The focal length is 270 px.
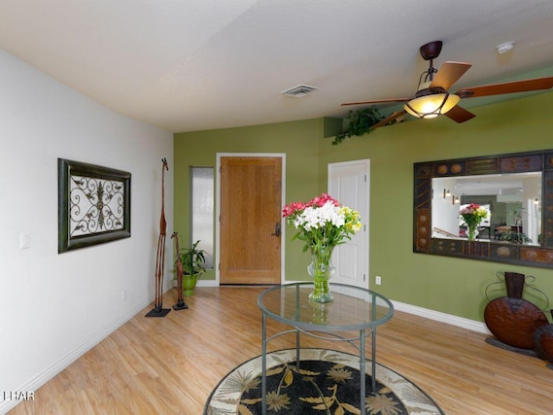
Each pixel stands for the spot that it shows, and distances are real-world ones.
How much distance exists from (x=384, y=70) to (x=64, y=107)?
294cm

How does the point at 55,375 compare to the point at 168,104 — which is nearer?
the point at 55,375

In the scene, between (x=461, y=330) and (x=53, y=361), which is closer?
(x=53, y=361)

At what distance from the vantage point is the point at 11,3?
1425mm

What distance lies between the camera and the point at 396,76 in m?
2.78

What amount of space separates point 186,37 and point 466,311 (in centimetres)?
378

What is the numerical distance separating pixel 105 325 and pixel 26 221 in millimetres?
1421

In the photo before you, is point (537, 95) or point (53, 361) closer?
point (53, 361)

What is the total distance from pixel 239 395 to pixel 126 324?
1873 mm

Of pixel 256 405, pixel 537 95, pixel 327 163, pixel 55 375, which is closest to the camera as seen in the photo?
pixel 256 405

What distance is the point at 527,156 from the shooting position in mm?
2683

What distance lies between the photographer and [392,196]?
363cm

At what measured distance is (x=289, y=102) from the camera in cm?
342

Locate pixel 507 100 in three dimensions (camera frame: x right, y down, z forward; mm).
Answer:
(2378, -1099, 2806)

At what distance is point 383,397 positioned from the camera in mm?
1962

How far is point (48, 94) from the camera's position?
220 cm

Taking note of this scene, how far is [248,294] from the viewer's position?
4.13 metres

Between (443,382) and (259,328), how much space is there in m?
1.75

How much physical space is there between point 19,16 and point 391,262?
4076mm

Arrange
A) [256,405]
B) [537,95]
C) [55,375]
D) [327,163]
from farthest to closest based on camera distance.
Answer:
[327,163] → [537,95] → [55,375] → [256,405]

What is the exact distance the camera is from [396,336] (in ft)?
9.44

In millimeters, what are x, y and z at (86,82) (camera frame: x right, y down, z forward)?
(-1647, -1084, 2341)

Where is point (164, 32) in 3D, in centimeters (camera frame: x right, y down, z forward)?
(-72, -113, 176)
